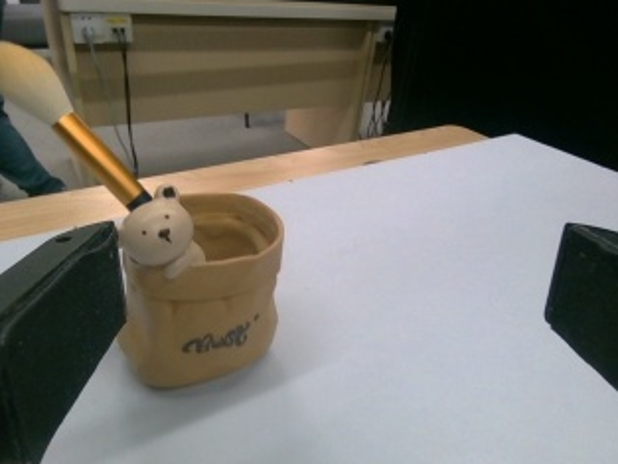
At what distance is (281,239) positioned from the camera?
0.205m

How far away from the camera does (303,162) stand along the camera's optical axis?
522mm

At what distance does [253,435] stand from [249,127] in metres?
2.394

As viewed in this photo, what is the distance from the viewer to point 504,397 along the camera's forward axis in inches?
9.33

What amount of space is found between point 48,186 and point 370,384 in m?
1.495

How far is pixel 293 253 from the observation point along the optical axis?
328mm

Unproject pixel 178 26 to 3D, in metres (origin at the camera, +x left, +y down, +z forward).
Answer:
(0.435, -0.685, 1.403)

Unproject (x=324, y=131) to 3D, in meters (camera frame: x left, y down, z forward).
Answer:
(-0.078, -0.508, 2.170)

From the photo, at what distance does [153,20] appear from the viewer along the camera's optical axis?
1.351 meters

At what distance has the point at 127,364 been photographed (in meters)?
0.225

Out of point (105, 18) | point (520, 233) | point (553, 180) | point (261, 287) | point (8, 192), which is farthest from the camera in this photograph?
point (8, 192)

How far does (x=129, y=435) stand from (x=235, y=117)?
8.291 feet

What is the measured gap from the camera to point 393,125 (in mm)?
1596

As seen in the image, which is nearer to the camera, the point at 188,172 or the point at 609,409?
the point at 609,409

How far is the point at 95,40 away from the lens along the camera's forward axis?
1.283 meters

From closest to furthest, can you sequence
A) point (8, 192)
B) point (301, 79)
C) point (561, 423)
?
point (561, 423) < point (8, 192) < point (301, 79)

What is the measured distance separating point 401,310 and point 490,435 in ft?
0.296

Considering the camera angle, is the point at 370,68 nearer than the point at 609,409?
No

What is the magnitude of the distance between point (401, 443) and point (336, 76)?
180.3 cm

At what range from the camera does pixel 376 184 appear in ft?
1.466

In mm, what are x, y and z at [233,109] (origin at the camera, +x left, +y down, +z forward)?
(295, -481, 1670)

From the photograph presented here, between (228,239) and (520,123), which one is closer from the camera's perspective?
(228,239)

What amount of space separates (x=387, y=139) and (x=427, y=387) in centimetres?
44.8
